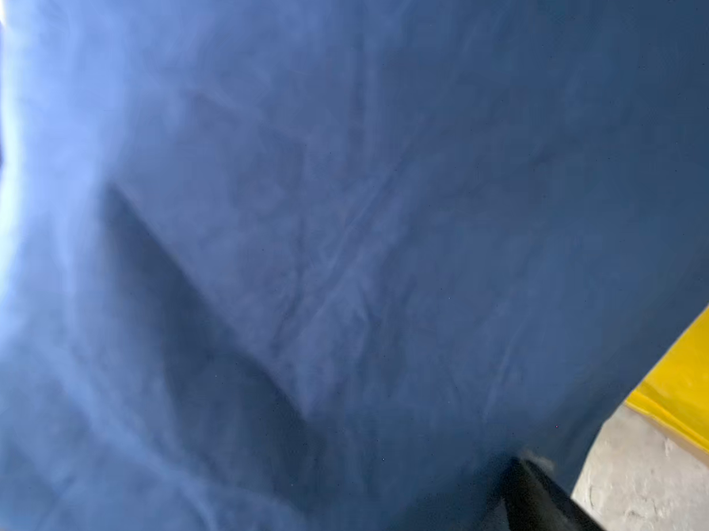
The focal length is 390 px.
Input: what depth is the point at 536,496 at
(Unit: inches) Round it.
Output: It's 3 inches away.
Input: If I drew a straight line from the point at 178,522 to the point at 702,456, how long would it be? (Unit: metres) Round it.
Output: Approximately 0.52 metres.
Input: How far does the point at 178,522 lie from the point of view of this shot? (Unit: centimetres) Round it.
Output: Estimated at 6 centimetres.
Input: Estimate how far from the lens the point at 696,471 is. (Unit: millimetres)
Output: Roughly 394 millimetres.
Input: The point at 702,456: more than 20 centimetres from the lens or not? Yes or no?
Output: yes
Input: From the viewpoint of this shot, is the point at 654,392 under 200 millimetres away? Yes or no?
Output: no
